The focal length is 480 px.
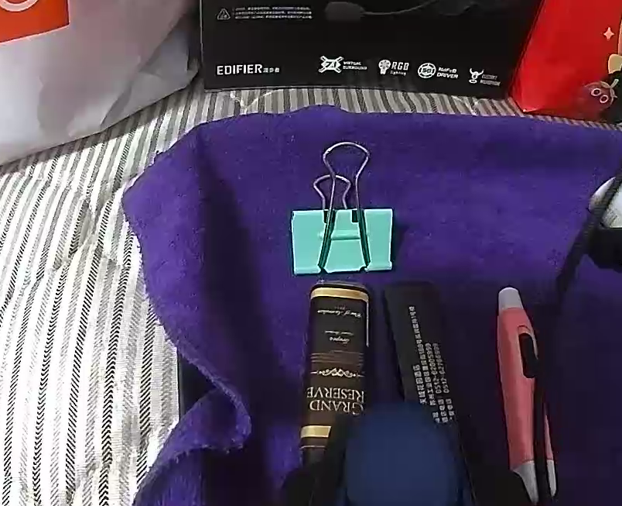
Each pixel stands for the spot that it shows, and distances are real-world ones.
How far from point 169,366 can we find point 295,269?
0.06 m

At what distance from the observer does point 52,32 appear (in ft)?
0.60

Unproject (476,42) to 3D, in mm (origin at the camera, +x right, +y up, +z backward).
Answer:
(101, 140, -275)

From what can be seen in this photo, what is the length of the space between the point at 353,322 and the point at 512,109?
0.22 m

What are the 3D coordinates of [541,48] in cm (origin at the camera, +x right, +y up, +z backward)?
(14.6, 14.2, -27.1)

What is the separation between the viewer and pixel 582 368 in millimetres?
173

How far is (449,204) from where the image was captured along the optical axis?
22.8cm

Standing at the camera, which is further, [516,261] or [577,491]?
[516,261]

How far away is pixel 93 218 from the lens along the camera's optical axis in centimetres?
22.7

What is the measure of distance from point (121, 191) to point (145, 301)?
74 millimetres

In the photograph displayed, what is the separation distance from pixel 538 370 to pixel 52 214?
9.58 inches

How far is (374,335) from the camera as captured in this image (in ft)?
0.59

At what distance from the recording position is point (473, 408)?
0.16 meters

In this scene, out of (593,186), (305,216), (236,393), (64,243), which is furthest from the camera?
(593,186)

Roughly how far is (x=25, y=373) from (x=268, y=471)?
0.12 metres

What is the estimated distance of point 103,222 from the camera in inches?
8.87

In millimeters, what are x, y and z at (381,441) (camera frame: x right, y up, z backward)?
(15, -41, -98)

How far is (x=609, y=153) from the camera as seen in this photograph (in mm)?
236

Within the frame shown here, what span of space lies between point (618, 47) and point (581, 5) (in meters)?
0.04

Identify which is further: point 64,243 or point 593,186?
point 593,186

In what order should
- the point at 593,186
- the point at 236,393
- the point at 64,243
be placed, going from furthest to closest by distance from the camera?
the point at 593,186
the point at 64,243
the point at 236,393

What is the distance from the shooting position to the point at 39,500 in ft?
0.46
